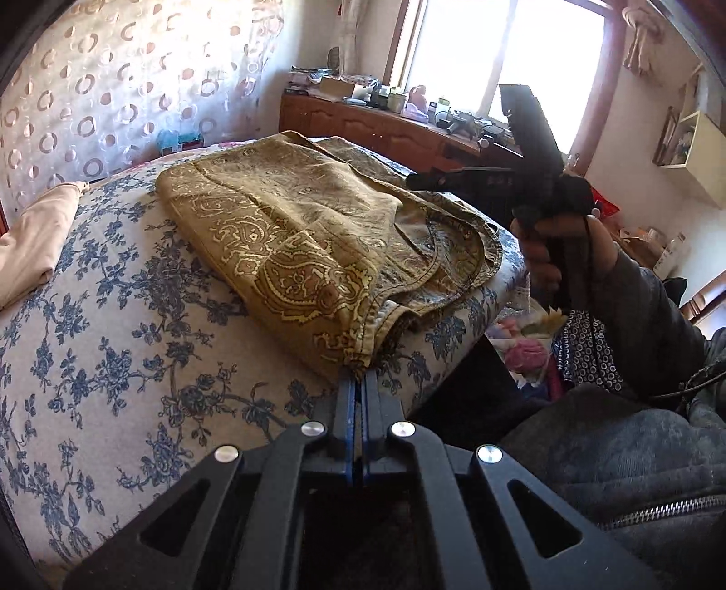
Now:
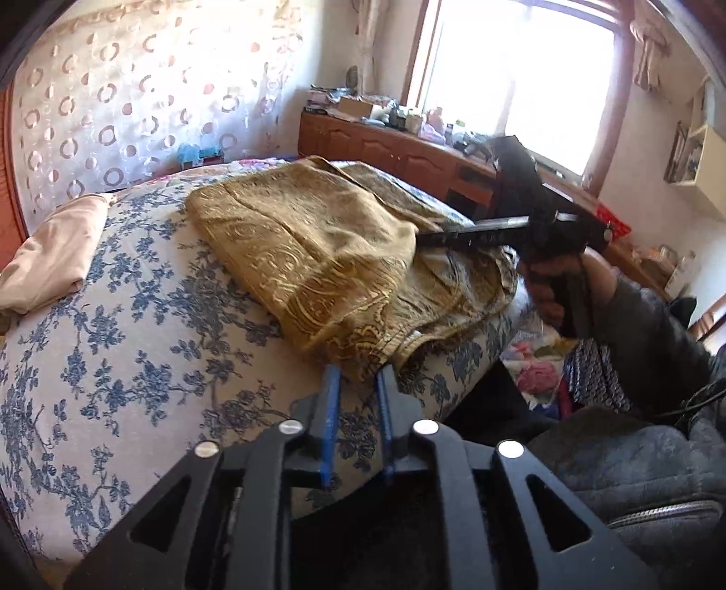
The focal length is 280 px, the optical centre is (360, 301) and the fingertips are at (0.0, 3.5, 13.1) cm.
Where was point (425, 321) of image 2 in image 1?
[399, 290]
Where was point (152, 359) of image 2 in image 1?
[114, 345]
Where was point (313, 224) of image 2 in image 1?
[283, 196]
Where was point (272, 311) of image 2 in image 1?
[235, 288]
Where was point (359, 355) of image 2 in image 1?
[332, 334]
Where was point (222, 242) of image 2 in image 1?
[187, 219]
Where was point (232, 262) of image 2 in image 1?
[196, 238]
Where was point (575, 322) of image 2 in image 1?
[570, 291]
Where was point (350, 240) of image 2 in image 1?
[323, 210]
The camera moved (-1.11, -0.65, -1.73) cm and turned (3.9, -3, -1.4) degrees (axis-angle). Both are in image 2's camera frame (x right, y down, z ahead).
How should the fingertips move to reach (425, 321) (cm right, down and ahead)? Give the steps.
Same point in image 1: (399, 290)
Lens distortion: small
Corrected for the turn = (399, 290) rotated by (-3.9, 3, 1.4) degrees = (414, 310)
Shift in x = 414 − 425 = -11 px
Pixels from centre = 414 − 360 = 54 px
Depth = (focal length × move right − pixels from centre × move ahead) ÷ shift = (280 × (-1.11) − 54 × (-1.73)) ÷ (-11) = (-310.8 − (-93.42)) ÷ (-11) = -217.38 ÷ (-11) = 19.8 cm
Right of the camera = (x − centre x) × depth ÷ focal length = (425 − 360) × 19.8 ÷ 280 = 4.6 cm
Down from the camera = (y − centre y) × depth ÷ focal length = (321 − 301) × 19.8 ÷ 280 = 1.4 cm
Offset = (right, down, depth) − fingertips = (4.6, 1.4, 19.8) − (0.0, 3.5, 13.1) = (4.6, -2.1, 6.7) cm
Would the fingertips close on that exact spot? no
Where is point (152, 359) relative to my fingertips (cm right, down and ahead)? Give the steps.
Same point in image 1: (114, 345)
Lens distortion: too large to triangulate
Depth ≈ 15.2 cm
Right of the camera ≈ -14.5 cm
Down from the camera ≈ 4.0 cm
Offset = (right, down, depth) − fingertips = (-14.5, 4.0, 15.2) − (0.0, 3.5, 13.1) = (-14.5, 0.5, 2.1) cm
Would the fingertips close on that exact spot? no
